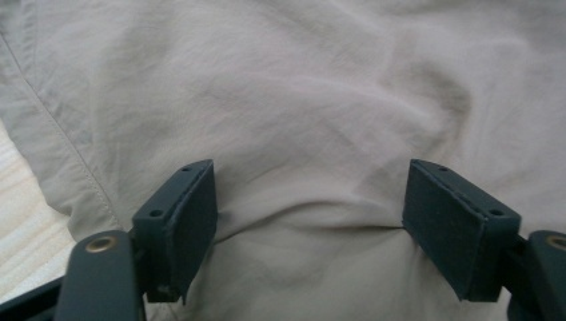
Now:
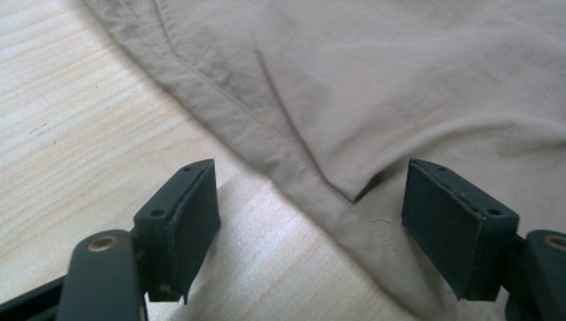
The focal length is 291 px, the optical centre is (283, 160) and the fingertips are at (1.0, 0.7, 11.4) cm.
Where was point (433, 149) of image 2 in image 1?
[346, 117]
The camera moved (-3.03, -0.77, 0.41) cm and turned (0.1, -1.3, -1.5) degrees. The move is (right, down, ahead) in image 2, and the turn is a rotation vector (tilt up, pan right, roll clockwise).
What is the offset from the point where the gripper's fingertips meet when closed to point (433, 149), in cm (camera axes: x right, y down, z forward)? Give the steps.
Match in image 1: (346, 117)
Lens distortion: small
Without the rotation = (346, 117) rotated by (-0.1, 1.3, 1.5) degrees = (354, 119)
Parallax in x = 354 − 433 = -79 px
Pixels from centre = 354 − 283 = 71 px
Depth = (focal length × move right − pixels from centre × move ahead) ÷ parallax = (291 × (-3.03) − 71 × 0.41) ÷ (-79) = (-881.73 − 29.11) ÷ (-79) = -910.84 ÷ (-79) = 11.5 cm
Right of the camera = (x − centre x) × depth ÷ focal length = (433 − 283) × 11.5 ÷ 291 = 5.9 cm
Down from the camera = (y − centre y) × depth ÷ focal length = (149 − 160) × 11.5 ÷ 291 = -0.4 cm
Offset = (right, down, depth) − fingertips = (5.9, -0.4, 11.5) − (1.0, 0.7, 11.4) = (4.9, -1.1, 0.1) cm
Between the fingers? no
